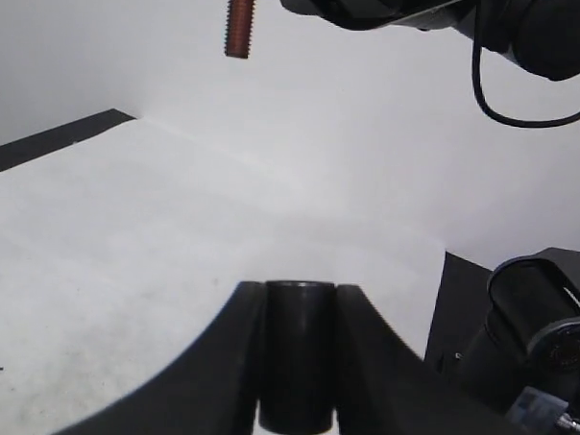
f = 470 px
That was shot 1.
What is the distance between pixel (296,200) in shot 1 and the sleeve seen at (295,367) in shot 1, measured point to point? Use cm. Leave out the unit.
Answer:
65.6
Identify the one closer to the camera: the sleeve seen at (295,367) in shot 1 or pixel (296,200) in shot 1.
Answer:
sleeve seen at (295,367) in shot 1
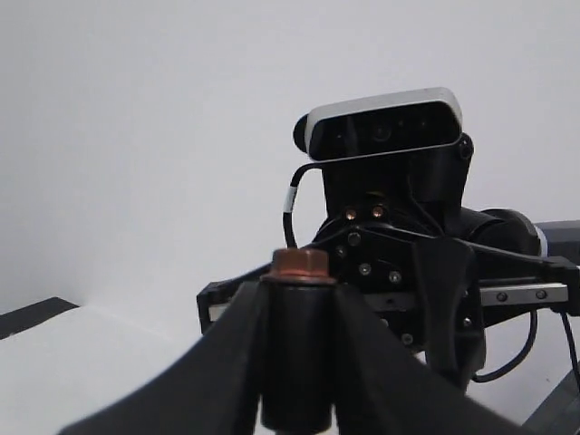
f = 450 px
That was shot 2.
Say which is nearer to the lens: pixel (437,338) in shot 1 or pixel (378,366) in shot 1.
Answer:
pixel (378,366) in shot 1
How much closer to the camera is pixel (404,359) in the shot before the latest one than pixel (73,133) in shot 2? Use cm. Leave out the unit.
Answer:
71.6
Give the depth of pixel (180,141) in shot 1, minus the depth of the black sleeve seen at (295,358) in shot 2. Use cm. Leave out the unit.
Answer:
72.1
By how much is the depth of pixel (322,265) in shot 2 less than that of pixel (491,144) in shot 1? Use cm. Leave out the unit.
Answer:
55.0
